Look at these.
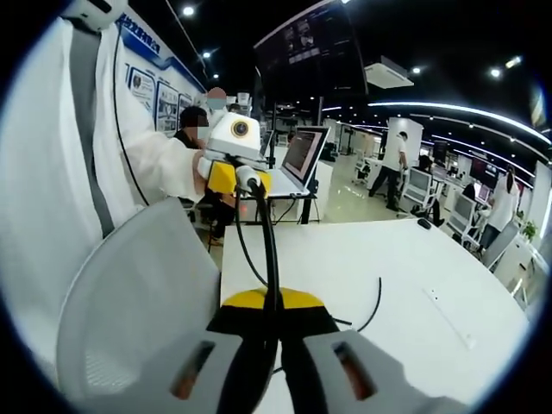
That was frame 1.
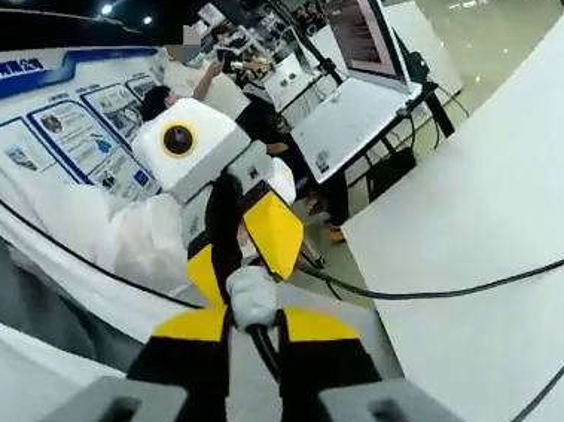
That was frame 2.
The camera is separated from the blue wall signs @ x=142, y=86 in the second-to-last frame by 131.1 centimetres.
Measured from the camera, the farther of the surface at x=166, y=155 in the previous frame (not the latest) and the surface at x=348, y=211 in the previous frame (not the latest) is the surface at x=348, y=211 in the previous frame (not the latest).
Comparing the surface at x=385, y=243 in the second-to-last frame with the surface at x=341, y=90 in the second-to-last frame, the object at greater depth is the surface at x=385, y=243 in the second-to-last frame.
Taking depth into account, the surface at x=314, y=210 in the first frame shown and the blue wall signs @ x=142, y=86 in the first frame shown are 271.7 centimetres apart.
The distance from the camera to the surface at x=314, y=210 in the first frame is 235.0 centimetres.
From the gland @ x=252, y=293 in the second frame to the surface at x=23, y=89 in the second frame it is 243.3 centimetres.
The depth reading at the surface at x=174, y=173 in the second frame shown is 22.8 centimetres.
